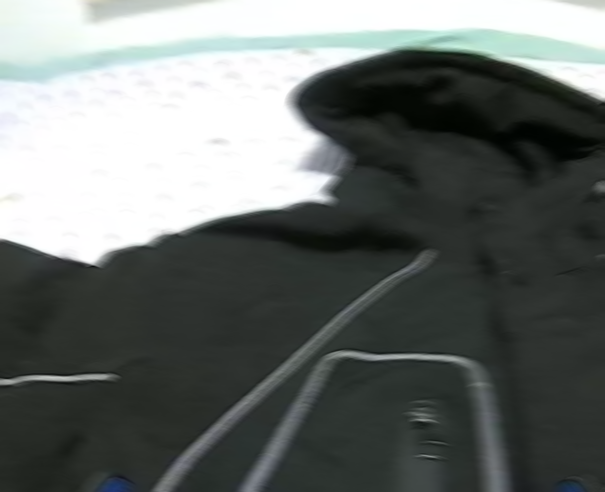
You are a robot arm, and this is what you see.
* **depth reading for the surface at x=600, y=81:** 59.2 centimeters
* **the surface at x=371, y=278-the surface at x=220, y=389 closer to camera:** the surface at x=220, y=389
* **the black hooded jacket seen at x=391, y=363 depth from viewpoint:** 21.1 centimeters
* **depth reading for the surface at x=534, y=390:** 18.8 centimeters
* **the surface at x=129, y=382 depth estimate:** 20.7 centimeters
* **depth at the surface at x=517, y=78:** 38.0 centimeters
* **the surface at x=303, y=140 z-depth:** 50.2 centimeters
